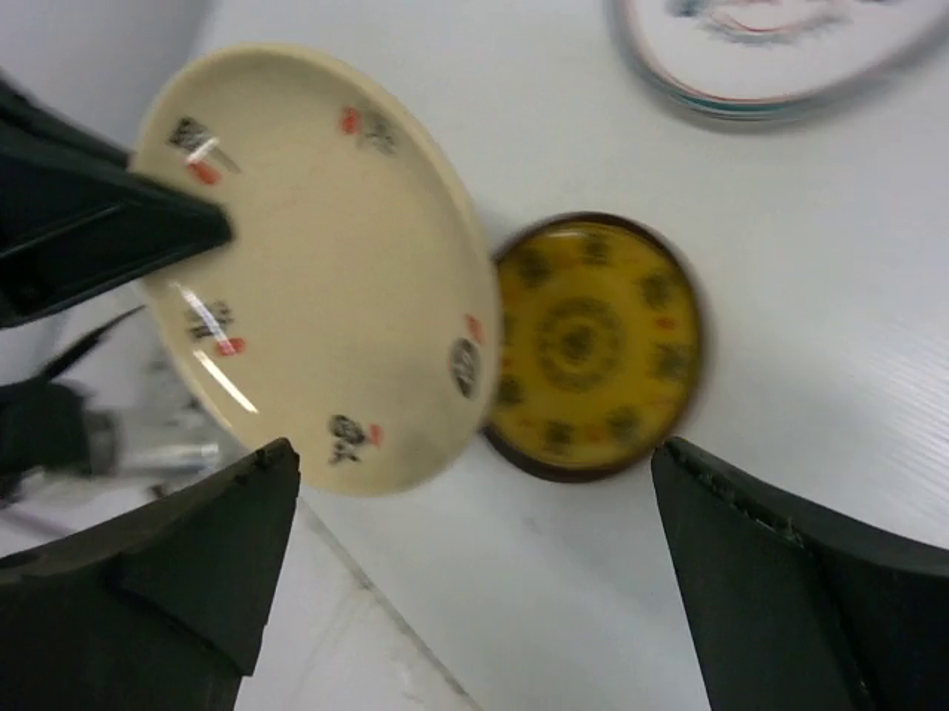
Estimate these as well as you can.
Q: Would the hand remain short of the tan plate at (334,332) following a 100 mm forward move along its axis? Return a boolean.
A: False
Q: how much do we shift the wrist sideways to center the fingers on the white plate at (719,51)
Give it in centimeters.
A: right 12.0
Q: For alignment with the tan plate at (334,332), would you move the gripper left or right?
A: left
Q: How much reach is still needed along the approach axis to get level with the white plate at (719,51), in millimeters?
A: 217
